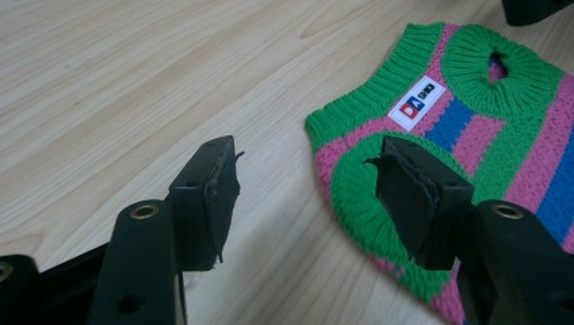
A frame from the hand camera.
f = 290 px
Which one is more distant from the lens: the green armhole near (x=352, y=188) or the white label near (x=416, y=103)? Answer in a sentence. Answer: The white label is more distant.
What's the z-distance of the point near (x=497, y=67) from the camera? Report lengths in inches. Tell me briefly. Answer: Depth: 7.1 inches.
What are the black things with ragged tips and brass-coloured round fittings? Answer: Gripper fingers
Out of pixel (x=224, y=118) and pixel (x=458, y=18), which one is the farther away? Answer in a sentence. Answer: That would be pixel (x=458, y=18).
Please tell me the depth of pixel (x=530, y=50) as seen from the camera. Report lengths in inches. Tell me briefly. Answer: Looks like 7.2 inches.
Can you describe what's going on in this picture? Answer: A knitted item in green, pink and blue lies on a pale wood-grain surface, with a small label on it. Two black gripper fingers with ragged tips reach in from the bottom of the view, one of them over the knitting.
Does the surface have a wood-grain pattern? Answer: Yes, it has a pale wood-grain pattern.
